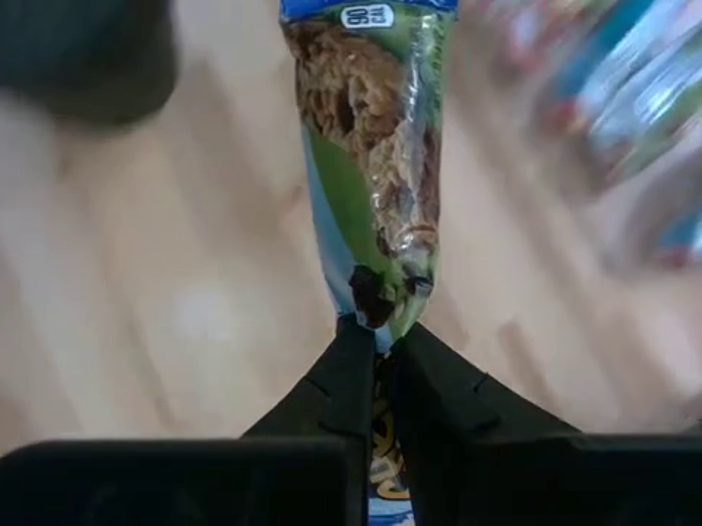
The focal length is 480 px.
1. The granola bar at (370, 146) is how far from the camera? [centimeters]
9.4 cm
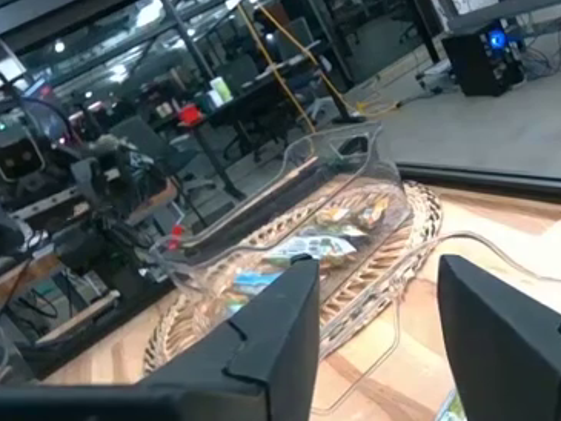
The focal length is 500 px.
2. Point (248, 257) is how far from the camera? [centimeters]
72.0 cm
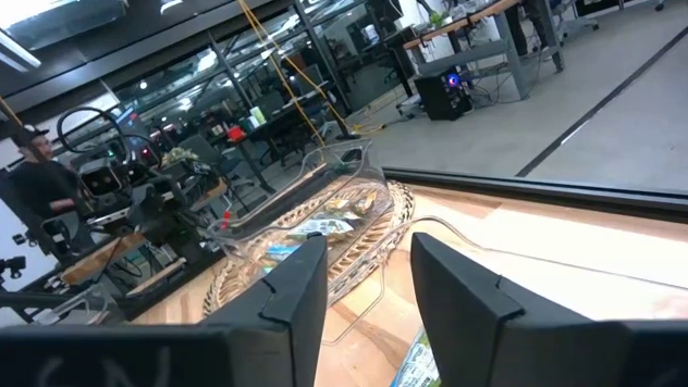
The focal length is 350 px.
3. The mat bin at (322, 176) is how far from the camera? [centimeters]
83.8 cm
